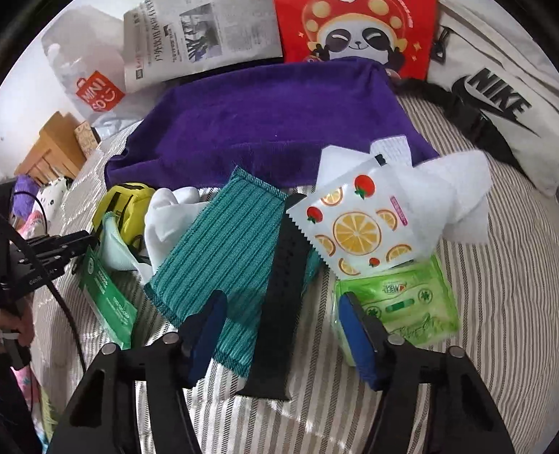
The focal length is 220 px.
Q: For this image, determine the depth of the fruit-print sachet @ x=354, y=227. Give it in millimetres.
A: 119 millimetres from the camera.
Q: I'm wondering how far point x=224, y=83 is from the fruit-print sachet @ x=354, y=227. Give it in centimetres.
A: 31.2 centimetres
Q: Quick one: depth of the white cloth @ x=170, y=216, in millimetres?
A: It's roughly 144 millimetres from the lens.
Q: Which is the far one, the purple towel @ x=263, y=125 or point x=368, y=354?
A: The purple towel @ x=263, y=125 is farther.
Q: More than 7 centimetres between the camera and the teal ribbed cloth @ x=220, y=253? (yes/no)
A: yes
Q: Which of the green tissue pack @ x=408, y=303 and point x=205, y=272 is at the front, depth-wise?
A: The green tissue pack @ x=408, y=303 sits closer.
